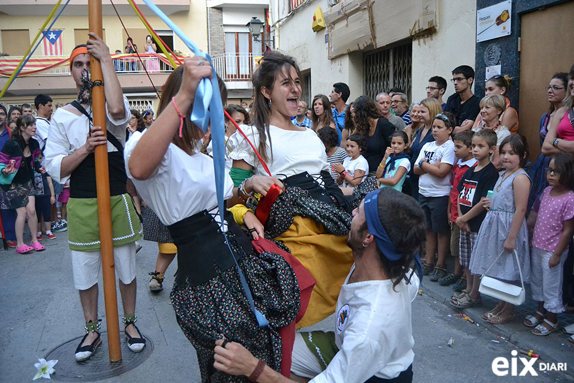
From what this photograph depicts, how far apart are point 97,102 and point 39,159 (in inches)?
201

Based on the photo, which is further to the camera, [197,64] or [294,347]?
[294,347]

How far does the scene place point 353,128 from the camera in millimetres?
6262

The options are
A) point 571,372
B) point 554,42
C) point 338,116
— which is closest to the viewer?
point 571,372

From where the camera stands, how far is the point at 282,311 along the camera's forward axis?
1.68 meters

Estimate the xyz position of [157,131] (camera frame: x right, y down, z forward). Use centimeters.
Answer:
(-41, -19, 140)

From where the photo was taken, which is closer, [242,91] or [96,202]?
[96,202]

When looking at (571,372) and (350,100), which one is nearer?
(571,372)

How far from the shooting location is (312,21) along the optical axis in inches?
471

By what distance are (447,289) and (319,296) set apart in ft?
9.51

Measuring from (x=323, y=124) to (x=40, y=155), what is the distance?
4.52m

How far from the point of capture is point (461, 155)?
14.6 feet

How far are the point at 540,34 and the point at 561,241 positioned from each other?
8.96ft

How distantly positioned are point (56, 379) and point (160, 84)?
19.8 metres

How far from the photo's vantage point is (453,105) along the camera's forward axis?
217 inches

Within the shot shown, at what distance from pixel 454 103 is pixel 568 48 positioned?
1278mm

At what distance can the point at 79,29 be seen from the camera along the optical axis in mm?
21172

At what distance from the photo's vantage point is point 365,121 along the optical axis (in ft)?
18.6

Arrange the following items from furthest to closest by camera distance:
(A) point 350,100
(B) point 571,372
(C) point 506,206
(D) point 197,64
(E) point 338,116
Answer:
(A) point 350,100 → (E) point 338,116 → (C) point 506,206 → (B) point 571,372 → (D) point 197,64

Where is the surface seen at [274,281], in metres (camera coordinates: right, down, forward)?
(-0.05, 0.34, 1.72)

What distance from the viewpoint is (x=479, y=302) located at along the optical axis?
416cm

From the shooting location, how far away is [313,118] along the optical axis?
7.02m

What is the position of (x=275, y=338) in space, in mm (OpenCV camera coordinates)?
(-43, 547, 1676)
